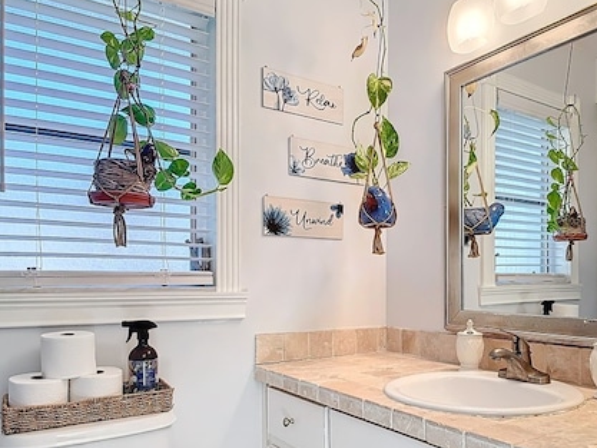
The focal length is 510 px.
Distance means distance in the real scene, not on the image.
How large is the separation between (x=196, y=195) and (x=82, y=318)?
1.59 ft

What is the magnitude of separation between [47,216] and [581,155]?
1544mm

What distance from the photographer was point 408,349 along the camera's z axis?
196 centimetres

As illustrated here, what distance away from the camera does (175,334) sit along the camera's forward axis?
168cm

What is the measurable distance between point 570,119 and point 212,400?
1426mm

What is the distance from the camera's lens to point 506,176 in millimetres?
1649

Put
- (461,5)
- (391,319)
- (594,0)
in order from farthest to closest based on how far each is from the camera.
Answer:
(391,319) → (461,5) → (594,0)

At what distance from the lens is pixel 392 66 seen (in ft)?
7.13

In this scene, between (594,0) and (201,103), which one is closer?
(594,0)

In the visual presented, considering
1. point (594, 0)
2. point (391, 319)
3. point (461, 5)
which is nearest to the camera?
point (594, 0)

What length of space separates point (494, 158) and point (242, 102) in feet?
2.91

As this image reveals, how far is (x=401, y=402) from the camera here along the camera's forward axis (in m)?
1.21

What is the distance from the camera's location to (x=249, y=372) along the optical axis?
5.87 ft

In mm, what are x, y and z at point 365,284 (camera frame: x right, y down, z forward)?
(279, 249, 2076)

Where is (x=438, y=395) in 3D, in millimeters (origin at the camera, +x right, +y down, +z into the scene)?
(425, 521, 1482)

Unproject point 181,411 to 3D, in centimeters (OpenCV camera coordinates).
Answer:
(-38, 61, 167)

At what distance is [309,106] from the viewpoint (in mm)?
1998

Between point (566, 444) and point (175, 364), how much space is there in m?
1.20

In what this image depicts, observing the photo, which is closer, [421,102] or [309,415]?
[309,415]

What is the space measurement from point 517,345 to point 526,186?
1.68 ft

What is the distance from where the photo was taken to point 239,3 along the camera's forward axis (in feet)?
6.21

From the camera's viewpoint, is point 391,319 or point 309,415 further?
point 391,319

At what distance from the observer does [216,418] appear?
5.66 ft
